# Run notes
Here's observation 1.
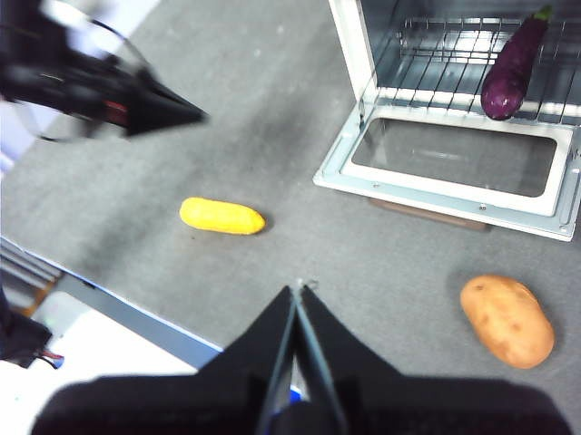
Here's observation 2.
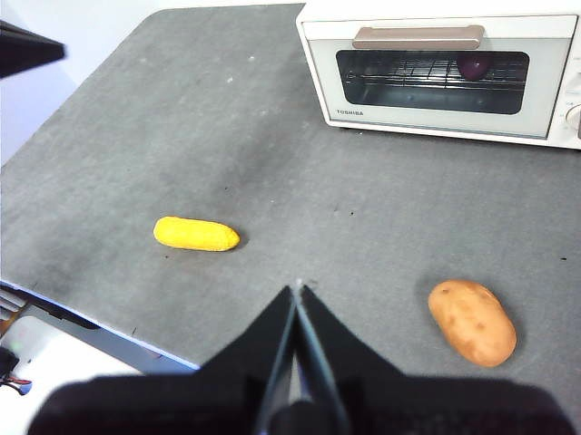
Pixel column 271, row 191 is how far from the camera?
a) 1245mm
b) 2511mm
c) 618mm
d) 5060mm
c) 618mm
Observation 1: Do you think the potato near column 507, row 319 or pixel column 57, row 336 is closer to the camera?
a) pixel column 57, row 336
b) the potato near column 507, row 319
b) the potato near column 507, row 319
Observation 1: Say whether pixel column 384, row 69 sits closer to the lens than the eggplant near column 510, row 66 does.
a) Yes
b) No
b) No
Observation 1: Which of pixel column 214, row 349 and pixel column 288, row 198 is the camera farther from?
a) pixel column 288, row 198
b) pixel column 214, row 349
a) pixel column 288, row 198
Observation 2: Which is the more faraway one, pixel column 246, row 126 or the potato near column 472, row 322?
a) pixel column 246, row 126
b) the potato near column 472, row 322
a) pixel column 246, row 126
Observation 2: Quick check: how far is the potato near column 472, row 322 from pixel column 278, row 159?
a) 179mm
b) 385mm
b) 385mm
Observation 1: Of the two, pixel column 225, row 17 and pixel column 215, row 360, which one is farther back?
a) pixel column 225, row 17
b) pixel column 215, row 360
a) pixel column 225, row 17
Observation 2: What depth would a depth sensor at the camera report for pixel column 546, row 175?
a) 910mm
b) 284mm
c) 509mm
c) 509mm
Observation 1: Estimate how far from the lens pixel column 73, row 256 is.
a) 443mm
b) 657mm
b) 657mm
